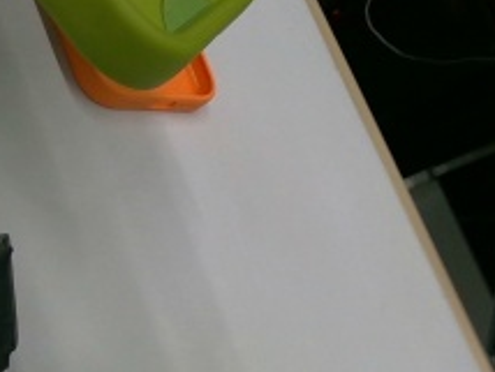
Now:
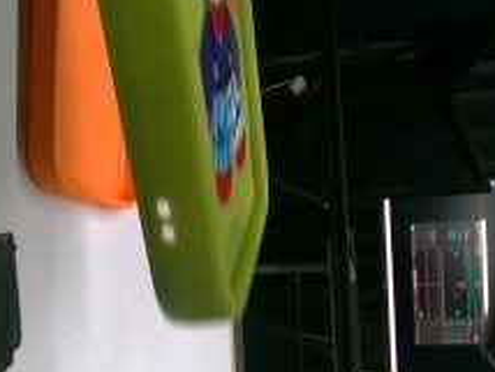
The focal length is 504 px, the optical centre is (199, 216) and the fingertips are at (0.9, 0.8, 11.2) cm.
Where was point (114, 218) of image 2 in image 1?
[201, 117]
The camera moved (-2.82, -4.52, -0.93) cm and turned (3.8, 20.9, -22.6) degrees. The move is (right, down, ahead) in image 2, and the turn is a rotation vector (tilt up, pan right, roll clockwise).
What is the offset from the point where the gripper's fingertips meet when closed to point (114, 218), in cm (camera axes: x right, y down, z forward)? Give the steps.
Same point in image 1: (201, 117)
Lens distortion: small
Corrected for the turn = (201, 117) rotated by (-3.8, -20.9, 22.6) degrees = (49, 118)
Parallax in y = 118 - 218 = -100 px
Pixels from centre = 118 - 216 = -98 px
Depth = (focal length * move down - pixels from centre * move ahead) / parallax = (504 * (-4.52) - (-98) * (-0.93)) / (-100) = (-2278.08 - 91.14) / (-100) = -2369.22 / (-100) = 23.7 cm
Right of the camera = (x - centre x) * depth / focal length = (114 - 199) * 23.7 / 504 = -4.0 cm
Down from the camera = (y - centre y) * depth / focal length = (218 - 216) * 23.7 / 504 = 0.1 cm
Offset = (right, down, depth) - fingertips = (-4.0, 0.1, 23.7) - (0.9, 0.8, 11.2) = (-4.9, -0.7, 12.5) cm
Between the fingers? no
